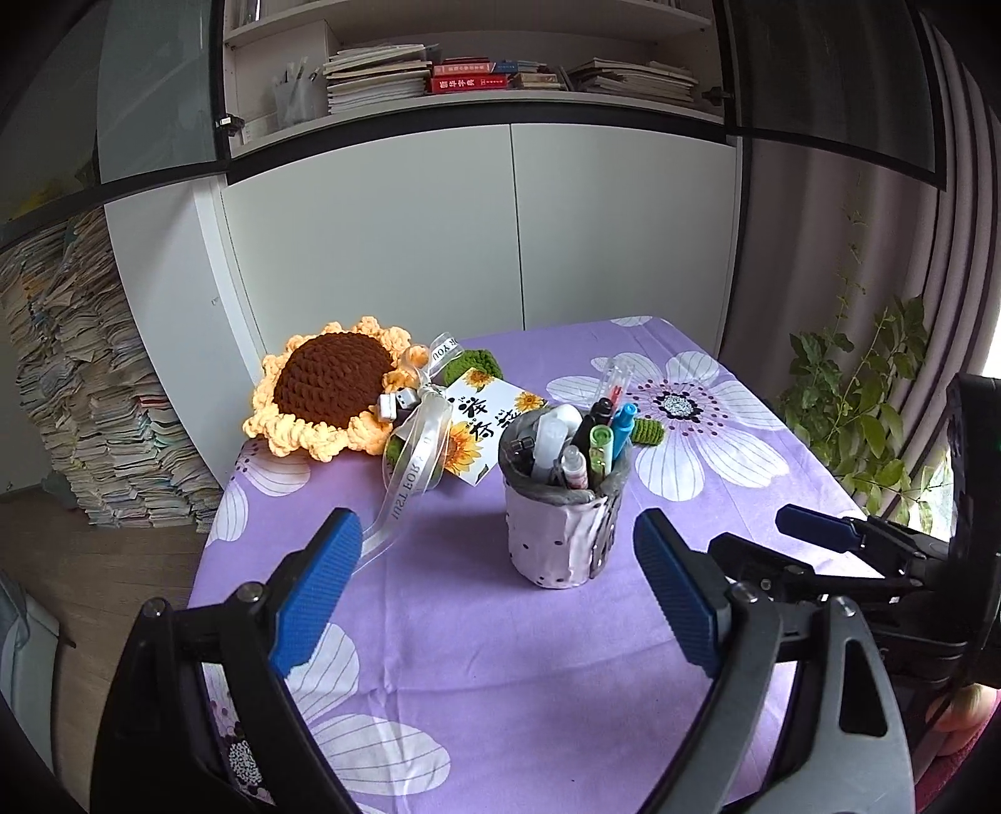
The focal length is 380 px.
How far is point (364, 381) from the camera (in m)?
0.350
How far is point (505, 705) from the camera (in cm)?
16.9
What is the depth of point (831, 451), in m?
0.473
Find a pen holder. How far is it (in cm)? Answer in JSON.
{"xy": [561, 532], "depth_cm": 19.0}
